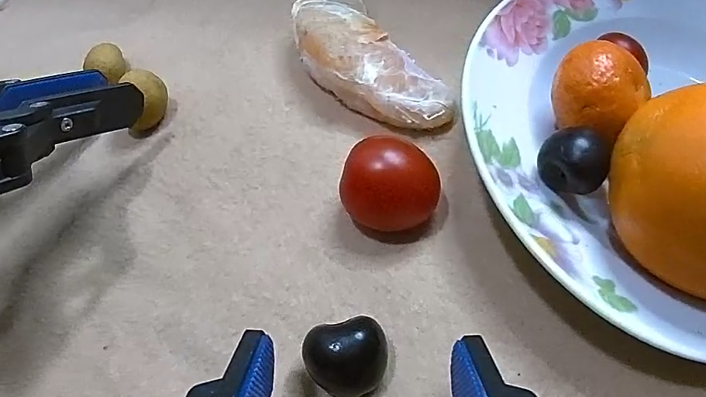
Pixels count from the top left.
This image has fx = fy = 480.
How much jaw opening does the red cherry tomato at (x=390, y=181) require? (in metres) Approximately 0.031 m.
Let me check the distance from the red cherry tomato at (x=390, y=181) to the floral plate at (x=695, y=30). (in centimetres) Just about 16.3 cm.
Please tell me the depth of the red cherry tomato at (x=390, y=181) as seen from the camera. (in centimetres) It's roughly 14.5 cm from the lens.
